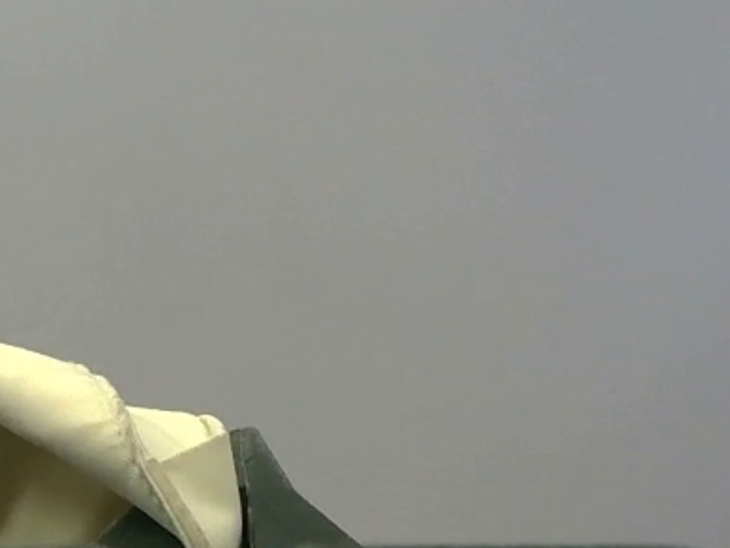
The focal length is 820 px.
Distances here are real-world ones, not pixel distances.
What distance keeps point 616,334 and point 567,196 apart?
0.113 meters

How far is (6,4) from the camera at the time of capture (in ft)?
2.302

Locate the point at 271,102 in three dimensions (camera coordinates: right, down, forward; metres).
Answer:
(-0.080, -0.143, 0.676)

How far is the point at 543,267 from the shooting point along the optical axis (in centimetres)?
66.1

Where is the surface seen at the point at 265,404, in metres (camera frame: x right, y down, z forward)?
(-0.088, 0.113, 0.703)

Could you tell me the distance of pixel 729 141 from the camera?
63.5cm

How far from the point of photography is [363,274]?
0.680 metres

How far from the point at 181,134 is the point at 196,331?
0.172 metres

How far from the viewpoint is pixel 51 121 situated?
0.710 m

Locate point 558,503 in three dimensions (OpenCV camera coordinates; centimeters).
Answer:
(15.1, 18.4, 68.1)

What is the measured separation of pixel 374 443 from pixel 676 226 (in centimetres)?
28.8

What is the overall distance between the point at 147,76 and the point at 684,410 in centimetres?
50.9

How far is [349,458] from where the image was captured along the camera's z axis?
69.9cm

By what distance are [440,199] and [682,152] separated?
176 mm

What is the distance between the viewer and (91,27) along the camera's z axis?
0.692 metres

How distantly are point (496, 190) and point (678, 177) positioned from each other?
0.129m

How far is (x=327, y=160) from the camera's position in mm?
674

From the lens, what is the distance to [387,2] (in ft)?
2.147
